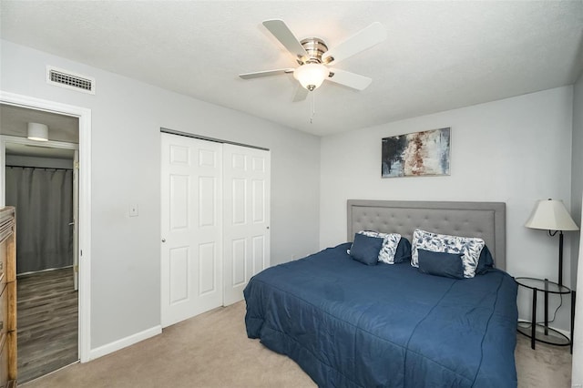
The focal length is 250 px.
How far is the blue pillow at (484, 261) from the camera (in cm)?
260.0
